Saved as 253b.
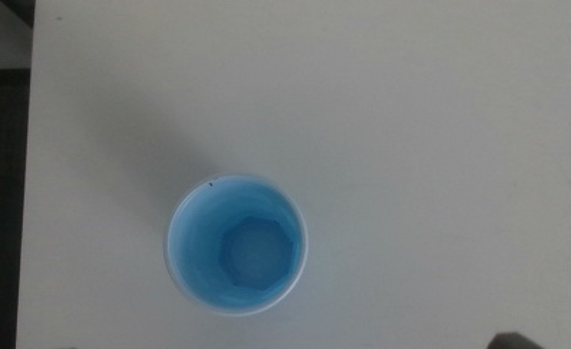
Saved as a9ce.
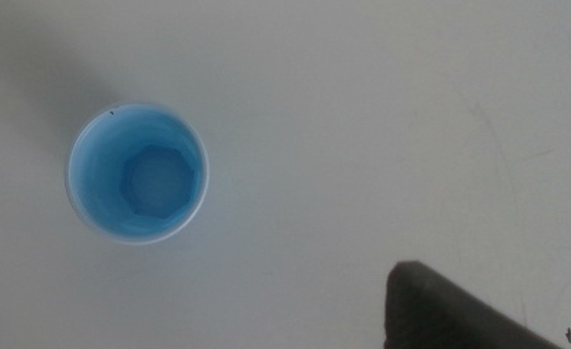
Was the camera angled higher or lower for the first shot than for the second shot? higher
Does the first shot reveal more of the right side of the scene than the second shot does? no
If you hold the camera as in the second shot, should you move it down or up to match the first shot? up
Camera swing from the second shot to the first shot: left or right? left
